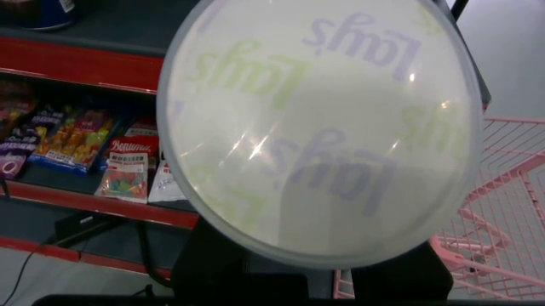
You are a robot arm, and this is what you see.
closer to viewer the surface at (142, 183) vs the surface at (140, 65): the surface at (140, 65)
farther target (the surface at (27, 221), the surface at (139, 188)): the surface at (27, 221)
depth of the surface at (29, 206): 104.7 centimeters
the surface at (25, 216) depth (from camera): 102.3 centimeters
